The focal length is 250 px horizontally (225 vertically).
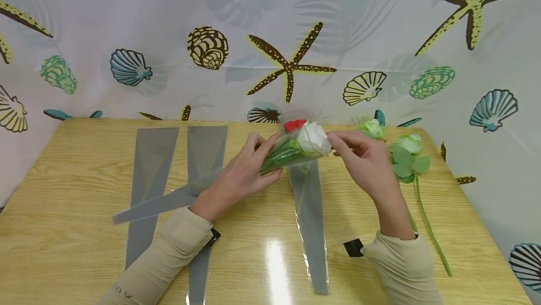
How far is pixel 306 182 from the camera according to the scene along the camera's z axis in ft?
1.846

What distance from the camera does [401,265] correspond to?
36.2cm

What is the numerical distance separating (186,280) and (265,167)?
0.261 m

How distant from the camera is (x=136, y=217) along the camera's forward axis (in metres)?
0.492

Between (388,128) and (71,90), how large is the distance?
817 mm

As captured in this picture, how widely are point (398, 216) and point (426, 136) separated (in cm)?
46.2

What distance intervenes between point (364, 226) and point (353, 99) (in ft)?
1.092

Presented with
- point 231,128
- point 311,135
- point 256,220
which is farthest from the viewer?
point 231,128

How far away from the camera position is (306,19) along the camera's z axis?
0.470 meters

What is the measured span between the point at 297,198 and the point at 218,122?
12.02 inches

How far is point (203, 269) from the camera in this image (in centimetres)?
45.1

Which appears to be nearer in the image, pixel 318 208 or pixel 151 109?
pixel 318 208

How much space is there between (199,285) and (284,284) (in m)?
0.148

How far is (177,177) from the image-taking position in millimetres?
562

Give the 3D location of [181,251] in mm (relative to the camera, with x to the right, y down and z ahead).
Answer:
(-138, 171, 384)

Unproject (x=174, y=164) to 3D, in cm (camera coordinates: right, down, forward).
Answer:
(-22.6, 3.1, 58.3)

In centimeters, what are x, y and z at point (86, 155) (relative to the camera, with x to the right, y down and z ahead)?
(-43.5, 0.8, 56.4)

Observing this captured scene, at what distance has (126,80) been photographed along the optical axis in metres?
0.537

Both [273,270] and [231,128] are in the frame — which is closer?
[273,270]

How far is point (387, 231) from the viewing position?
0.383m

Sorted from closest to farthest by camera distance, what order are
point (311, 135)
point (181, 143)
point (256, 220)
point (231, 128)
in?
point (311, 135), point (256, 220), point (181, 143), point (231, 128)

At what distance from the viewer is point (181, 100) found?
0.618m

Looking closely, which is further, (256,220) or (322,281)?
(256,220)
